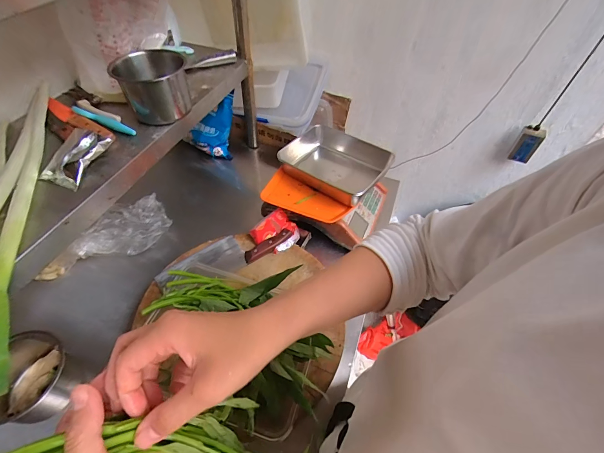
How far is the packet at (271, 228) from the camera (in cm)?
73.1
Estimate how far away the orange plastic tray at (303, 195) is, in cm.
72.0
